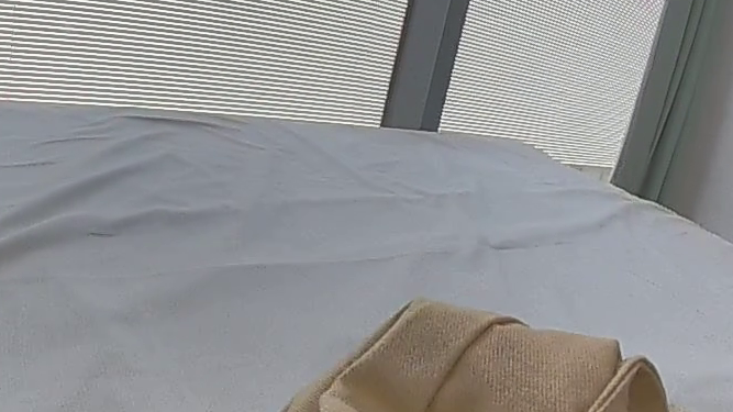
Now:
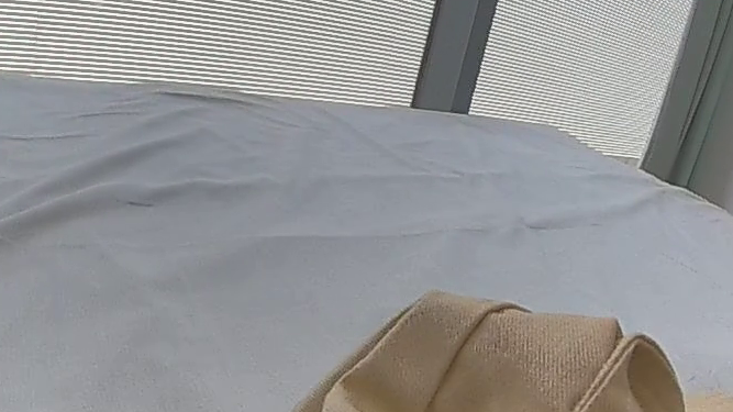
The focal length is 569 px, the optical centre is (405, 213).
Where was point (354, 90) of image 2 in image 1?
[324, 107]
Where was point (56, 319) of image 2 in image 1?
[15, 354]
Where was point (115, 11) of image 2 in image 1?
[83, 34]
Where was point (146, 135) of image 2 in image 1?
[111, 162]
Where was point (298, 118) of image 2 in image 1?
[265, 140]
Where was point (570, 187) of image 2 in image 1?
[537, 204]
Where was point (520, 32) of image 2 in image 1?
[488, 49]
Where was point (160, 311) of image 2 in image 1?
[118, 345]
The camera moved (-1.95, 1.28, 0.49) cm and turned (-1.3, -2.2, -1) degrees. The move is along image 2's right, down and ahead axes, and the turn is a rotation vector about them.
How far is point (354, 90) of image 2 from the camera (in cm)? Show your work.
Same point in image 1: (324, 107)
Lens distortion: small
Without the rotation = (324, 107) rotated by (1.3, 2.2, 1) degrees = (348, 93)
Disparity in x = 348 − 354 = -6 px, too small to triangulate
Estimated depth ≈ 146.1 cm
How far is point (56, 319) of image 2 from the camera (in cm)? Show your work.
Same point in image 1: (15, 354)
Lens distortion: too large to triangulate
Estimated depth ≈ 33.6 cm
